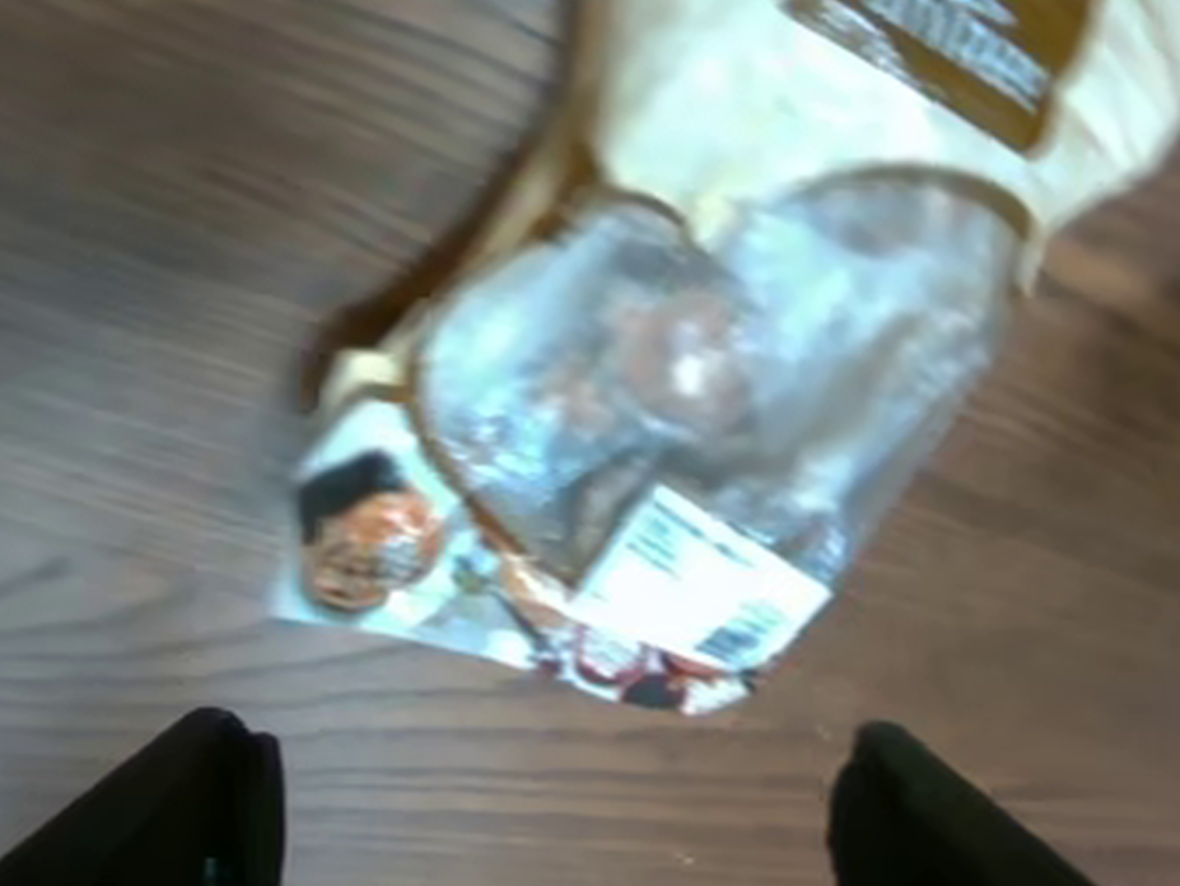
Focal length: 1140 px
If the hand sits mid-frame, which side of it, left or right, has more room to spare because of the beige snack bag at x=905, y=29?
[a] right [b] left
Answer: [b] left
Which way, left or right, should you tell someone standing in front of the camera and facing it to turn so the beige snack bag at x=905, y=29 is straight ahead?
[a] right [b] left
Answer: [b] left
